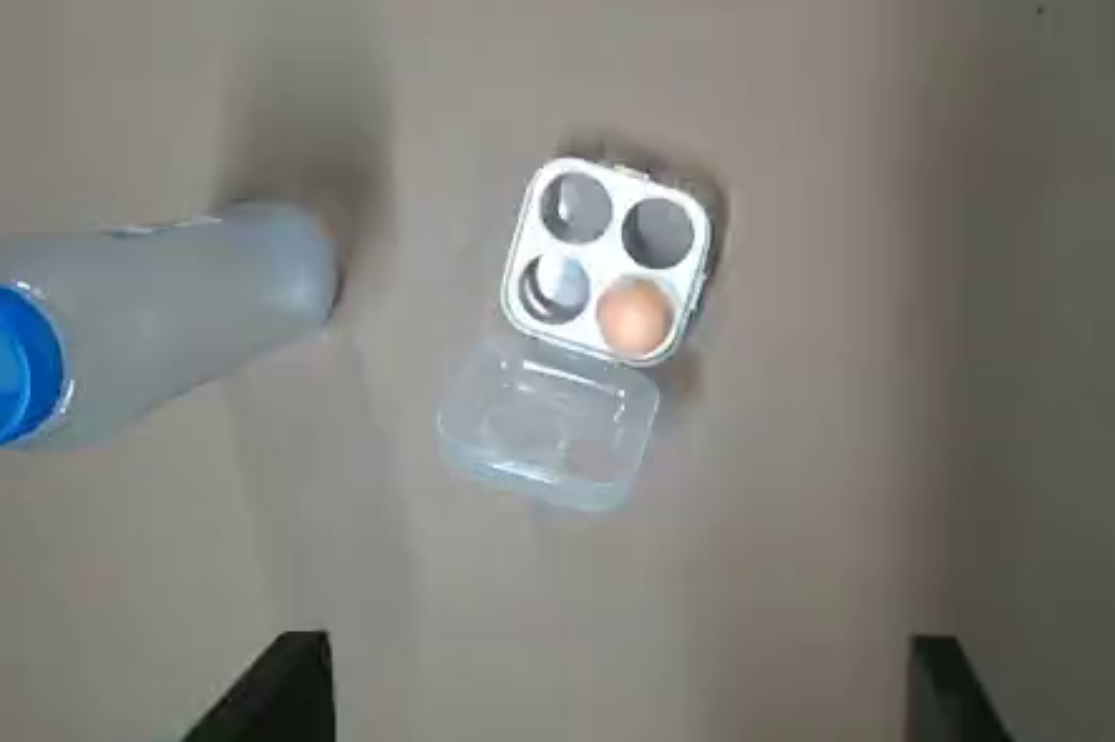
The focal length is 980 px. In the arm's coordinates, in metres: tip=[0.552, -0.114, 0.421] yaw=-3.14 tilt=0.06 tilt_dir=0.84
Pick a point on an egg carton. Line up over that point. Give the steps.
Egg carton: pixel (600, 225)
Where the gripper would land: (704, 298)
Gap right in the image ~ -0.058 m
Gap up in the image ~ 0.044 m
Image right, in the arm's axes = (cos(yaw), sin(yaw)) = (cos(-3.14), sin(-3.14)) = (-1.000, -0.002)
Image up, in the arm's axes = (-sin(yaw), cos(yaw)) = (0.002, -1.000)
Move = gap right * image right + gap up * image up = -0.058 * (-1.000, -0.002) + 0.044 * (0.002, -1.000) = (0.058, -0.044) m
Target = tip + move = (0.552, -0.114) + (0.058, -0.044) = (0.610, -0.158) m
Distance to move = sqrt(0.058**2 + (-0.044)**2) = 0.073 m
Lined up before moving (within 0.02 m)? 0.073 >= 0.02, so no
